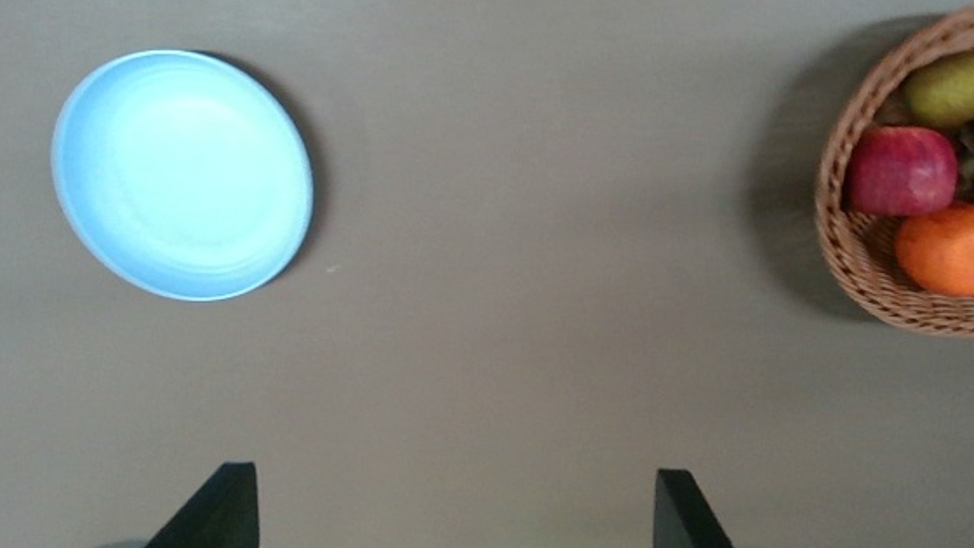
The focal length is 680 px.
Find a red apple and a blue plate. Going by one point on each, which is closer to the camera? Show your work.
Red apple: pixel (898, 169), depth ≈ 45.3 cm
Blue plate: pixel (183, 173), depth ≈ 54.3 cm
Compare the depths: 45.3 < 54.3
Closer: red apple
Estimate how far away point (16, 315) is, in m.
0.59
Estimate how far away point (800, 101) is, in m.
0.52
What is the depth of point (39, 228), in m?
0.57
